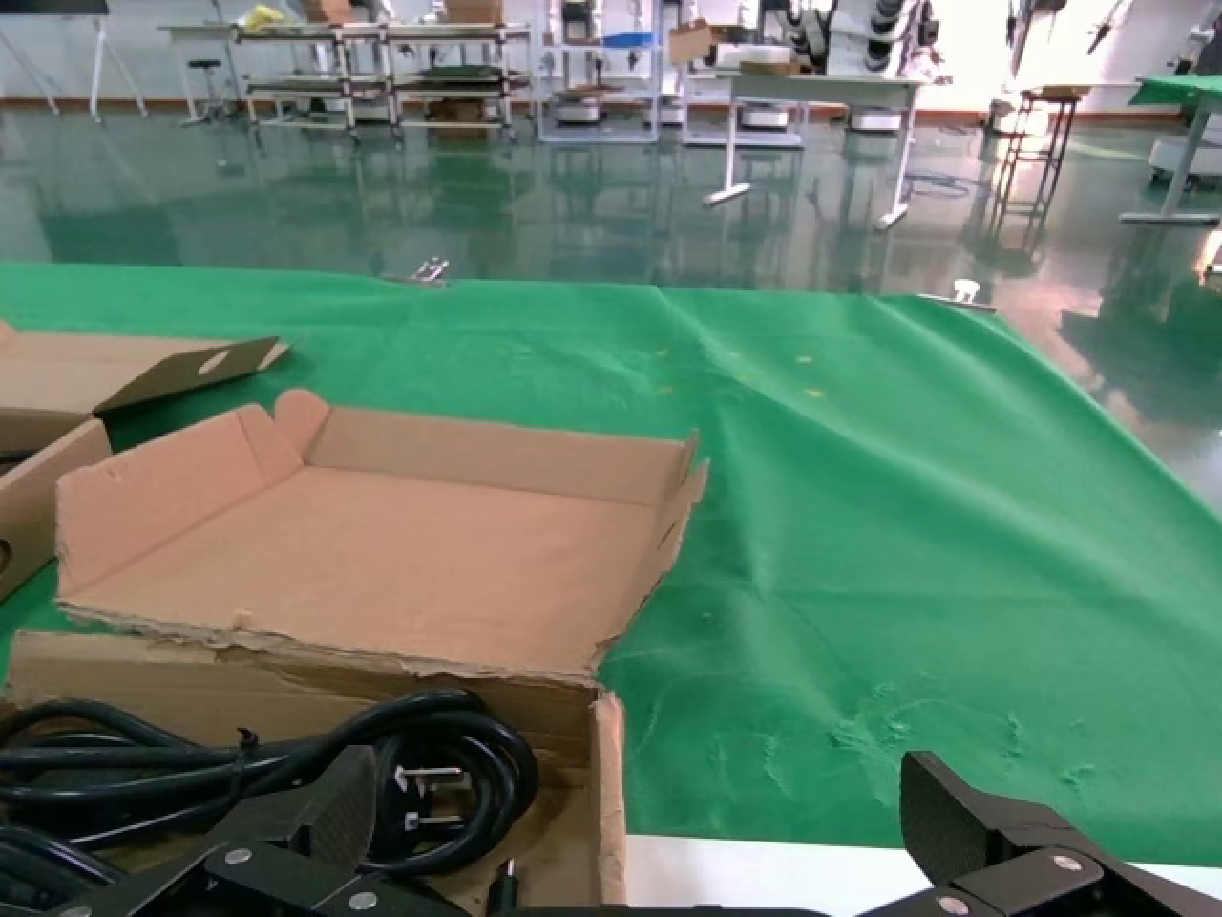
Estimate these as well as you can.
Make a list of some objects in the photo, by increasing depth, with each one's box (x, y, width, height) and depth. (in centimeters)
black power cable: [0, 690, 538, 195]; 25.0 cm
open cardboard box: [11, 390, 695, 517]; 33.5 cm
green tablecloth: [0, 266, 1222, 598]; 40.2 cm
open cardboard box: [0, 321, 286, 279]; 48.3 cm
grey table: [705, 73, 219, 156]; 283.7 cm
metal shelf cart: [533, 0, 131, 143]; 470.4 cm

